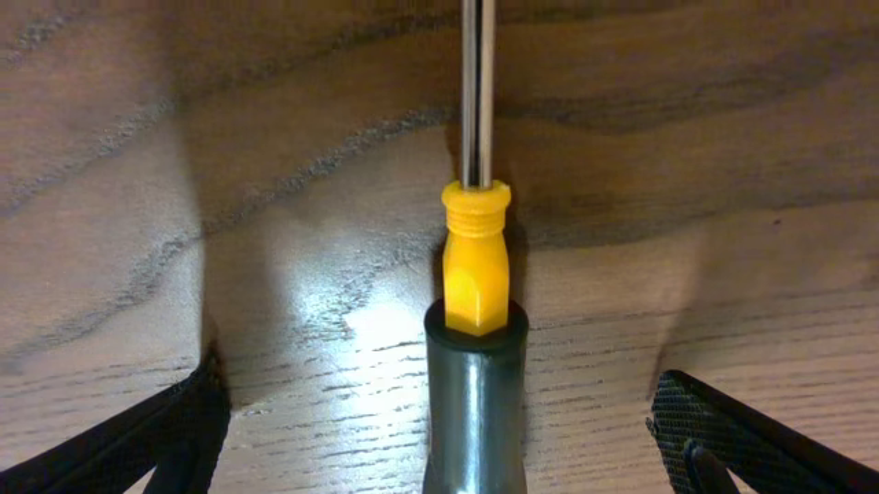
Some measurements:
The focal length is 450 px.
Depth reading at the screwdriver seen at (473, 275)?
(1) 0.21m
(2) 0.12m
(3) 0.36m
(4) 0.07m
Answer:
4
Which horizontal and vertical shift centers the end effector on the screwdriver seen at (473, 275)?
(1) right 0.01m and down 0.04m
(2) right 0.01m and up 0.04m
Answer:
2
